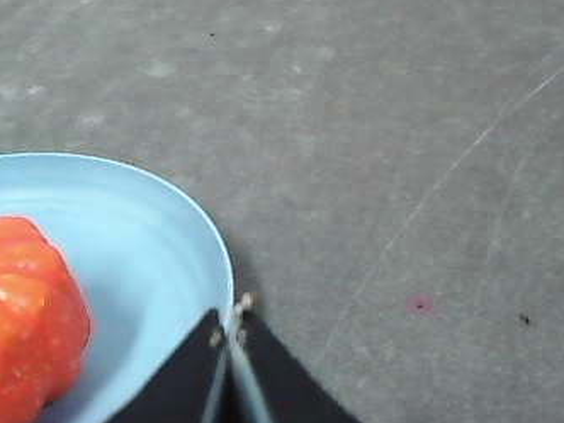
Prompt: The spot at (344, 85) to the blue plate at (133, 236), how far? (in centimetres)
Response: 16.9 cm.

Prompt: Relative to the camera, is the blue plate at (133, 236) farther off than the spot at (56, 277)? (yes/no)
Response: Yes.

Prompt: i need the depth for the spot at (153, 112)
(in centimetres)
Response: 42.1 cm.

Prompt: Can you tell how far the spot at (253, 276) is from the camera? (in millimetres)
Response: 314 mm.

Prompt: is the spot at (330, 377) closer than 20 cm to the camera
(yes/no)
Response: No.

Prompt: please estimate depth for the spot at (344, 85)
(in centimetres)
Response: 43.6 cm.

